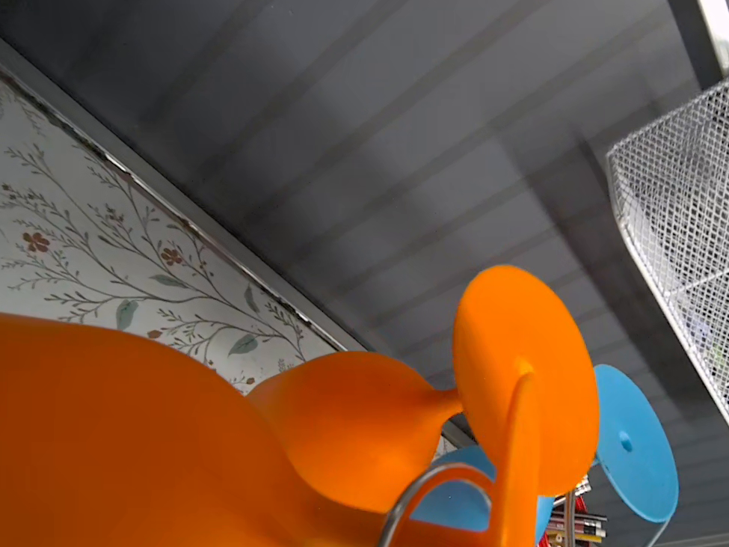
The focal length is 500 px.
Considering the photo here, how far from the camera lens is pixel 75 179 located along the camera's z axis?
1.543 ft

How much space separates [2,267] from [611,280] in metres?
0.492

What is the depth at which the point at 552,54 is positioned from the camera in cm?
36.7

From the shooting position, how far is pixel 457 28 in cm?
38.0

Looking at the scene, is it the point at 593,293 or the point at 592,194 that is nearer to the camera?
the point at 592,194

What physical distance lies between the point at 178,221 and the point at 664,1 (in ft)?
1.430

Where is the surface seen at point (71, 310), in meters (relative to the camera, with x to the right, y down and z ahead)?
(-0.203, 0.028, 0.428)

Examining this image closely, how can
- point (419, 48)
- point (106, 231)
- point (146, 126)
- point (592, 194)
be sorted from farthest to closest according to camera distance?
point (146, 126)
point (106, 231)
point (592, 194)
point (419, 48)

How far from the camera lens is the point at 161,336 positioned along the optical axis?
0.462m

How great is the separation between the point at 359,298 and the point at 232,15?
28.1 cm

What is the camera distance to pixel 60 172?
18.28 inches

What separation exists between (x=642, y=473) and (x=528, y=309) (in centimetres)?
11.5

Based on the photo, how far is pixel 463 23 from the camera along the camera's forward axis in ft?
1.237

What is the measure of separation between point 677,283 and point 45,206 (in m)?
0.462

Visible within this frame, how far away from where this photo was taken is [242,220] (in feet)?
1.865

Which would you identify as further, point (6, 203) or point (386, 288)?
point (386, 288)

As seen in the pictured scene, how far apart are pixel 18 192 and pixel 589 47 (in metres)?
0.426

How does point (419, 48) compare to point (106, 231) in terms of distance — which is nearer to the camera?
point (419, 48)

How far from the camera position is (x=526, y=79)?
1.263ft

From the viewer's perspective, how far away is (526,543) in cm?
9.4

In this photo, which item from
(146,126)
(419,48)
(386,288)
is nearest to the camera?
(419,48)

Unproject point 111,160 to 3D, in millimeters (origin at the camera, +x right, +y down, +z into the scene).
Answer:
(-203, -86, 502)

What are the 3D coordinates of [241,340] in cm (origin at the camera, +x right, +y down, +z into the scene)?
(-10.7, 6.0, 50.9)
